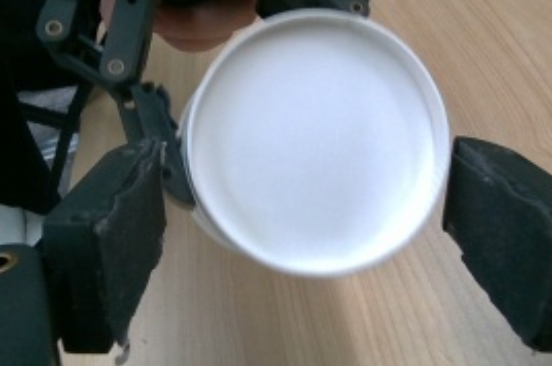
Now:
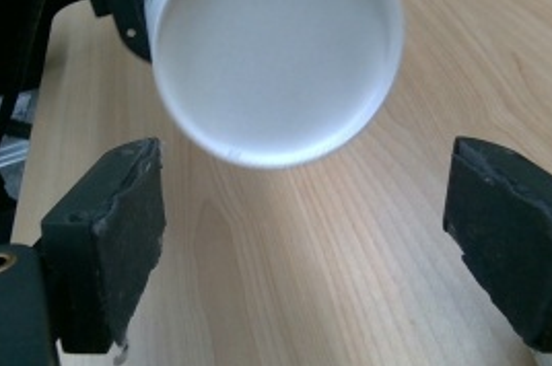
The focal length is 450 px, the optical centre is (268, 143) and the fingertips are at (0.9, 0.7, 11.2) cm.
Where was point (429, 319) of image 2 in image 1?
[467, 357]
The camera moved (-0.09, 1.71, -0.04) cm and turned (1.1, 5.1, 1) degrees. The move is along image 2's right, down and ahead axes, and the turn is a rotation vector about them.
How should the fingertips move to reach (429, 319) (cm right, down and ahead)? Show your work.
Same point in image 1: (467, 357)
Lens distortion: small
With the camera's turn undone = (467, 357) rotated by (-1.1, -5.1, -1) degrees = (426, 357)
Disparity in y = 357 - 319 = 38 px
Pixels from centre = 357 - 143 = 214 px
Depth = (focal length * move down - pixels from centre * move ahead) / disparity = (450 * 1.71 - 214 * (-0.04)) / 38 = (769.5 - (-8.56)) / 38 = 778.06 / 38 = 20.5 cm
Right of the camera = (x - centre x) * depth / focal length = (429 - 268) * 20.5 / 450 = 7.3 cm
Down from the camera = (y - centre y) * depth / focal length = (319 - 143) * 20.5 / 450 = 8.0 cm
From the fingertips = (right, down, depth) - fingertips = (7.3, 8.0, 20.5) - (0.9, 0.7, 11.2) = (6.4, 7.3, 9.3) cm
Between the fingers? no
